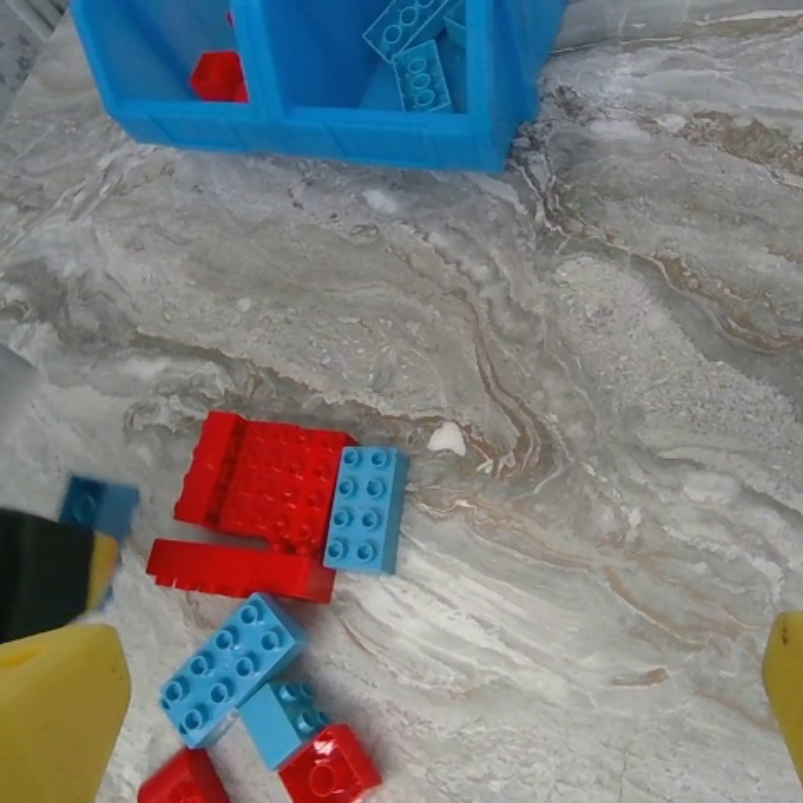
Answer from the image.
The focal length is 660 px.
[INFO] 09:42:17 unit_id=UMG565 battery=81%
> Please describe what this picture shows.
The picture shows red and blue toy building bricks on a grey marble-patterned surface, with a blue divided container holding more bricks at the top and yellow gripper fingers at the edges.
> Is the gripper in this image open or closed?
The gripper is open.
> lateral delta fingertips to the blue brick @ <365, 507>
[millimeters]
Centering the tool tip on the blue brick @ <365, 507> calls for a sideways translation of 38 millimeters left.
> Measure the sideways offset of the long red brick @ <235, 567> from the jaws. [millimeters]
The off-center distance of the long red brick @ <235, 567> from the gripper centerline is 103 millimeters left.
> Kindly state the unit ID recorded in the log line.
The unit ID recorded in the log line is UMG565.
